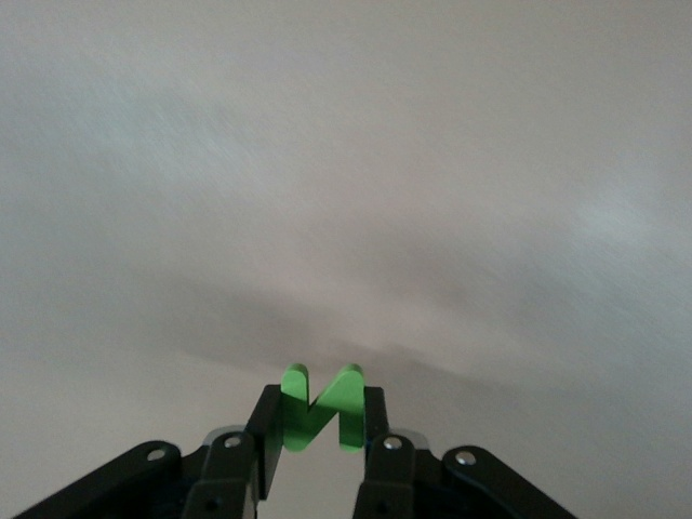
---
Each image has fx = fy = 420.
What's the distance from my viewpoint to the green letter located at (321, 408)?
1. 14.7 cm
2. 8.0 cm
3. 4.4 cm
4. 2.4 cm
1. 14.7 cm
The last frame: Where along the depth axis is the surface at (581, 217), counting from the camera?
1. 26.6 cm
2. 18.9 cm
2. 18.9 cm
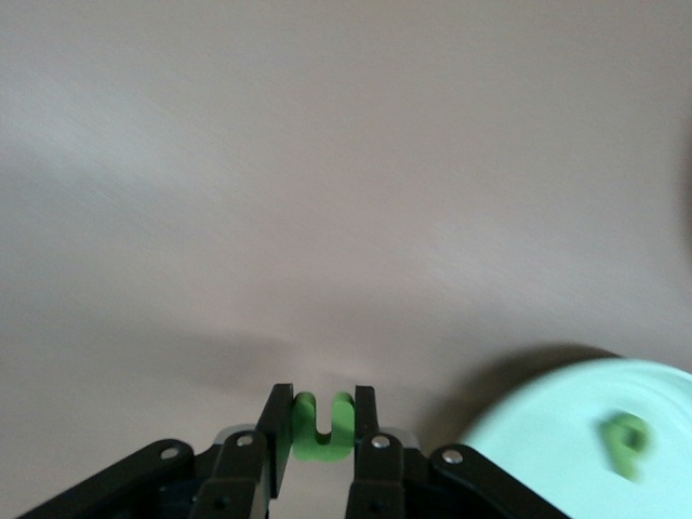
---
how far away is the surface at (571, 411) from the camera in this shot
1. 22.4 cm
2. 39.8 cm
1. 22.4 cm
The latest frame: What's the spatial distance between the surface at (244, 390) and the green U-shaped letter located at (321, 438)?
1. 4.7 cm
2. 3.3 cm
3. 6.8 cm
3. 6.8 cm
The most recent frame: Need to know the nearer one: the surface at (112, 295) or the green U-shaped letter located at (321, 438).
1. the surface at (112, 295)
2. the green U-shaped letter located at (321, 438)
2. the green U-shaped letter located at (321, 438)
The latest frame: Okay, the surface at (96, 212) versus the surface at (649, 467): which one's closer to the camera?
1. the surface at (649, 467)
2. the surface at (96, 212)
2. the surface at (96, 212)
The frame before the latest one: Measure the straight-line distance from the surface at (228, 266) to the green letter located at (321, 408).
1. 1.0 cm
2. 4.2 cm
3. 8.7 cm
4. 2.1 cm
3. 8.7 cm
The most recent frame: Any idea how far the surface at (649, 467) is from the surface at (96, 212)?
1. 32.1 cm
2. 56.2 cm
1. 32.1 cm
